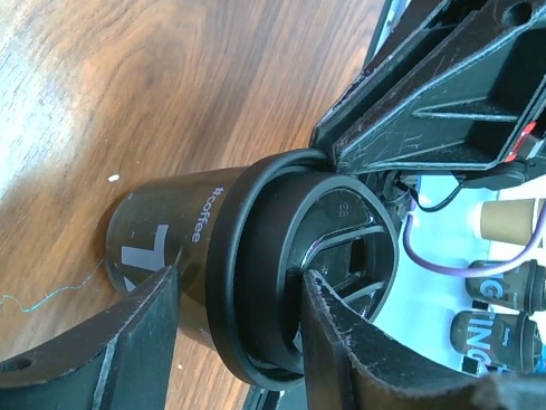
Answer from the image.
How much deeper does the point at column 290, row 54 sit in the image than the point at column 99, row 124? approximately 117 mm
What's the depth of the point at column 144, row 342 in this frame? approximately 101 mm
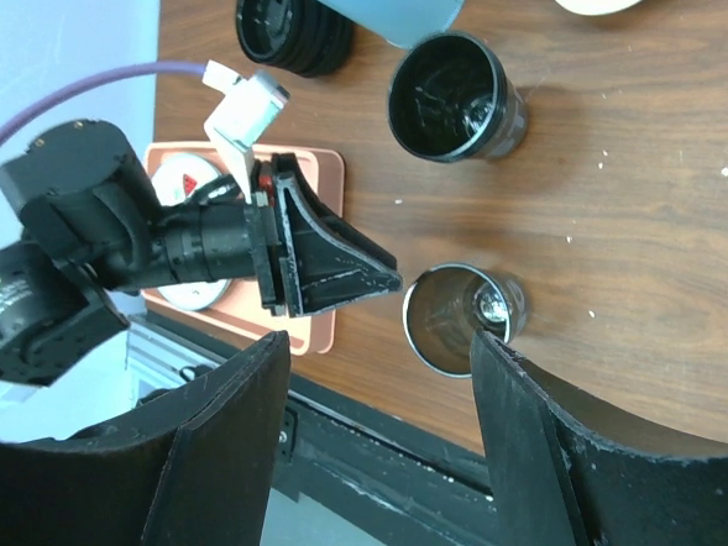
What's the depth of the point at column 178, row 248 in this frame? approximately 319 mm
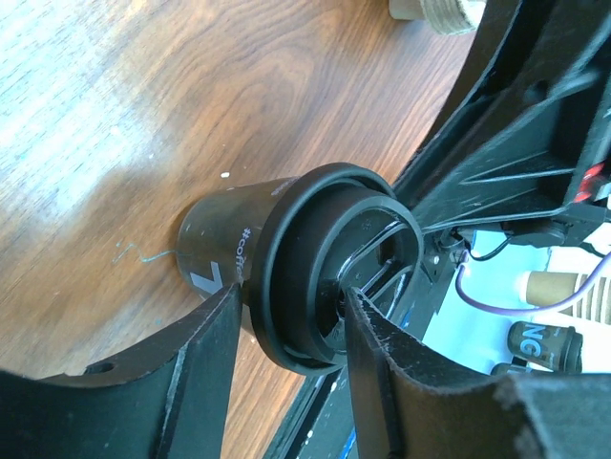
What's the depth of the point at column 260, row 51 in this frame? approximately 232 mm
